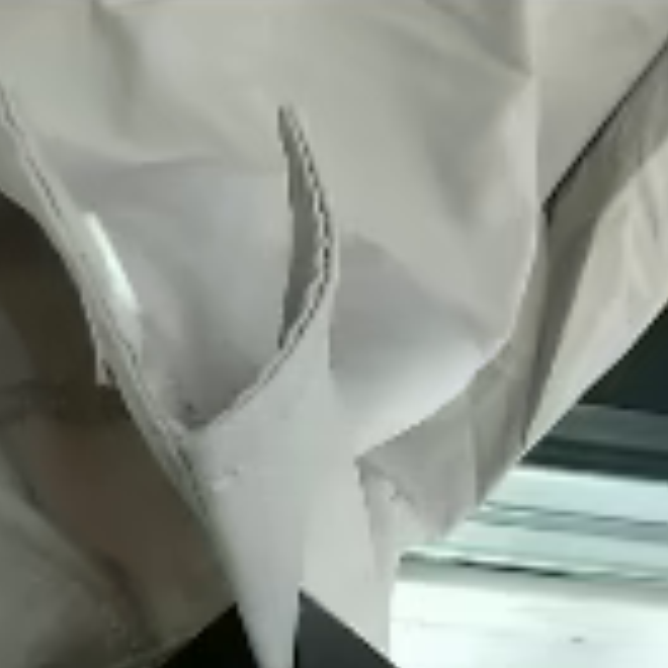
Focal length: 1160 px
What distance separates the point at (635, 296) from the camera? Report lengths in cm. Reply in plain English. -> Its depth is about 37.1 cm.
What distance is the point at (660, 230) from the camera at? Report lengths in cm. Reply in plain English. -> The point at (660, 230) sits about 36.4 cm away.
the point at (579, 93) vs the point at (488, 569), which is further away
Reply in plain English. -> The point at (488, 569) is more distant.
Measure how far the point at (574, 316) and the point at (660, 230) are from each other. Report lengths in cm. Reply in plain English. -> Roughly 3.5 cm in a straight line.
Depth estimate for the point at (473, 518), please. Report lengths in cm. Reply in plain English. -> It's roughly 41.3 cm from the lens.
